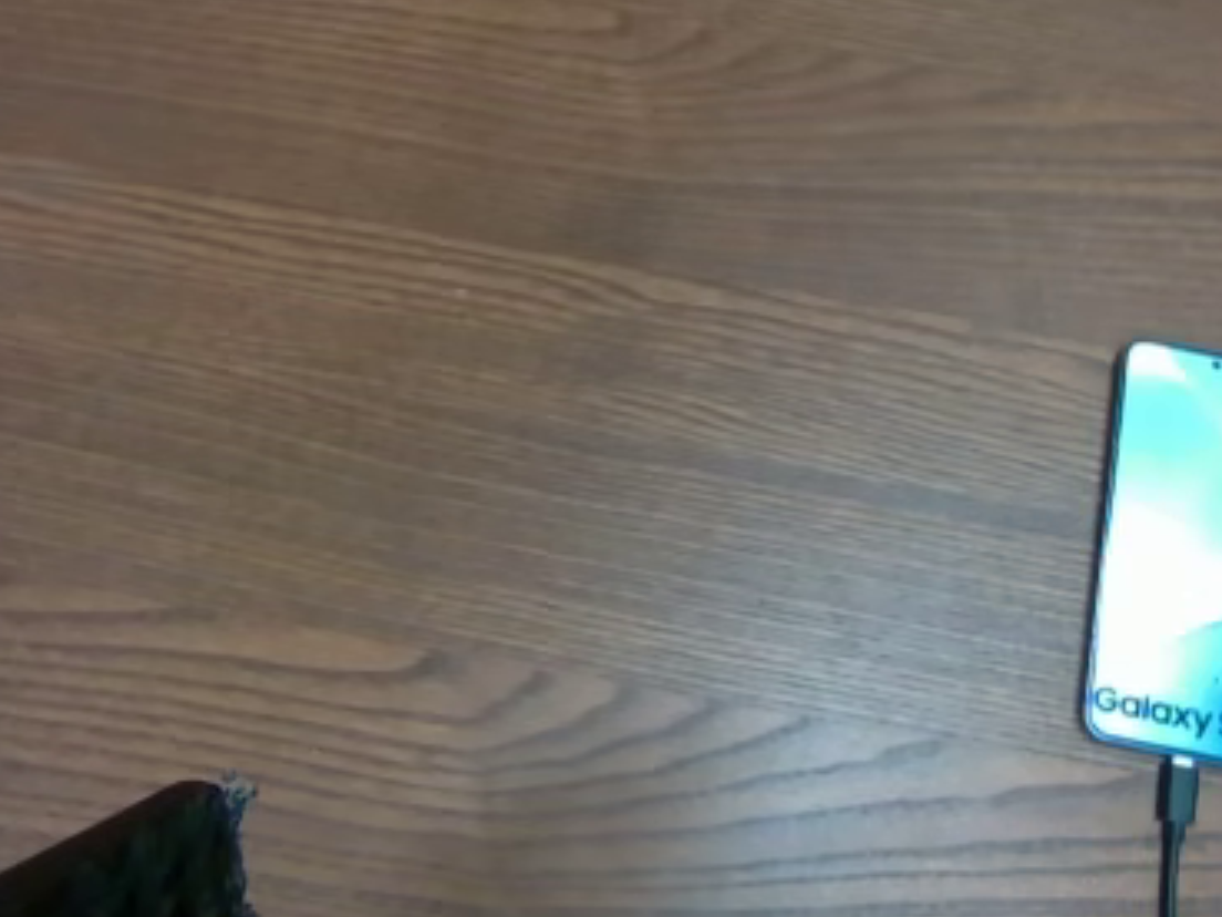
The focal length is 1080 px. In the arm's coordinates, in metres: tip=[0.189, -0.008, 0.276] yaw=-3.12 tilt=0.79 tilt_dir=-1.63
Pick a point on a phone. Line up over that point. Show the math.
Phone: pixel (1200, 553)
Going straight down, the gripper lands at: (685, 836)
Offset right in the picture ≈ 0.188 m
Offset up in the picture ≈ 0.103 m
Picture right, in the arm's axes = (cos(yaw), sin(yaw)) = (cos(-3.12), sin(-3.12)) = (-1.000, -0.022)
Picture up, in the arm's axes = (-sin(yaw), cos(yaw)) = (0.022, -1.000)
Move = offset right × picture right + offset up × picture up = 0.188 × (-1.000, -0.022) + 0.103 × (0.022, -1.000) = (-0.186, -0.107) m
Target = tip + move = (0.189, -0.008) + (-0.186, -0.107) = (0.003, -0.115) m
Distance to move = √((-0.186)² + (-0.107)²) = 0.215 m
Lined up to begin with (within 0.02 m)? 0.215 ≥ 0.02, so no
